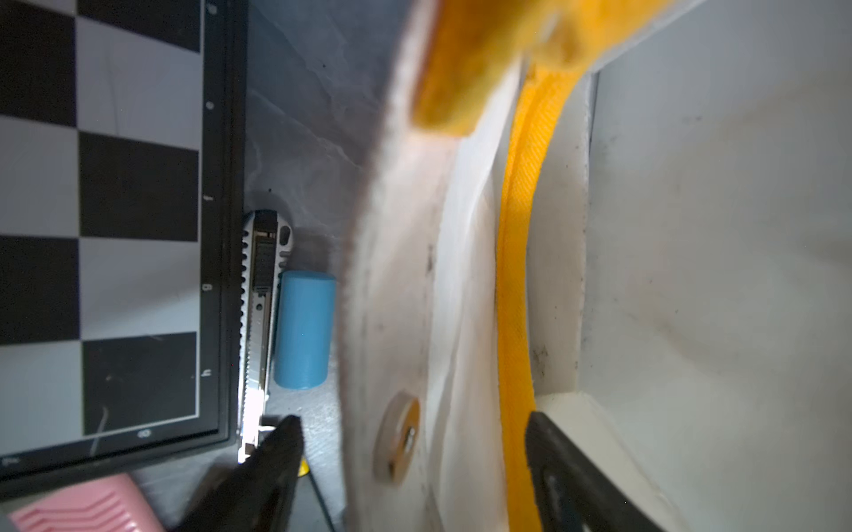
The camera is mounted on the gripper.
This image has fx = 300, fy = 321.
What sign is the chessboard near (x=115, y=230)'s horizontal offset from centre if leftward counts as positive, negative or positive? Positive.
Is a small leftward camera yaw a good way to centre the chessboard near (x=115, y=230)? Yes.
